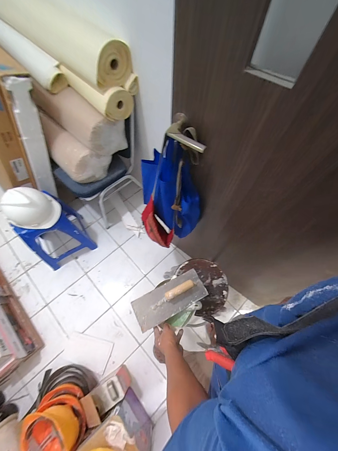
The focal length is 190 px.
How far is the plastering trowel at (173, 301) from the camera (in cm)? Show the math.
Opposite edges: (136, 319), (201, 281)
Real size ≈ 26.1 cm
Size in pixels = √((201 − 136)² + (319 − 281)²) = 75 px
Distance = focal length × real size / size in pixels = 190 × 26.1 / 75 = 66.1 cm
